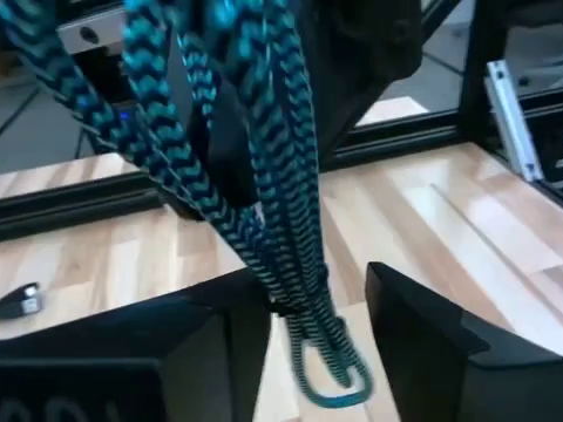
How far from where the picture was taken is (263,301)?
0.087 metres

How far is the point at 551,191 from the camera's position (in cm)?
41.9

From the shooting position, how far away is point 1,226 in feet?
1.507

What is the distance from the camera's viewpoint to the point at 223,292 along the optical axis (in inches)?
3.20

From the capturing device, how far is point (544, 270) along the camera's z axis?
1.095ft

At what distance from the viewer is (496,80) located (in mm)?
461

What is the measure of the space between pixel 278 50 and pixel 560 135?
0.623 m

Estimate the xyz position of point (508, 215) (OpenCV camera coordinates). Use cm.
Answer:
(24.0, 0.4, 39.7)

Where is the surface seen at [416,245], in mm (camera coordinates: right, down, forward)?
(135, 35, 378)

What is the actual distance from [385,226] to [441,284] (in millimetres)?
91

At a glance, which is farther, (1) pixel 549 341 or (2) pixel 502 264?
(2) pixel 502 264

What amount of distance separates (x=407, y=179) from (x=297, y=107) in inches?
16.98

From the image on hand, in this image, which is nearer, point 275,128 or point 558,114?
point 275,128

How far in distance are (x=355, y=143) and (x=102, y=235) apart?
13.72 inches

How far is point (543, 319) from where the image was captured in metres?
0.296

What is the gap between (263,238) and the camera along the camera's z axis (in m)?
0.077

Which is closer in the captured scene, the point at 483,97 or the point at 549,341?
the point at 549,341

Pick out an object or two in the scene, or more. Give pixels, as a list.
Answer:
- teal braided USB-C cable [256, 176]
